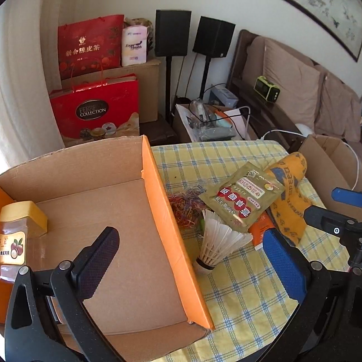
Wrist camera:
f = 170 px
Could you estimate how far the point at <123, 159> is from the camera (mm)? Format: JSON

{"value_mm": 243}

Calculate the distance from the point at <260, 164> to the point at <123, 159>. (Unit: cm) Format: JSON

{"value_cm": 28.7}

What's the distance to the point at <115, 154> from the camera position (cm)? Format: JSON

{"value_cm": 23.0}

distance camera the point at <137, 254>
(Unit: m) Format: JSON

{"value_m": 0.215}

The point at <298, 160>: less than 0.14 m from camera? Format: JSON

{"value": false}

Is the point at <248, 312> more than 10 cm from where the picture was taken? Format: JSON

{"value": true}

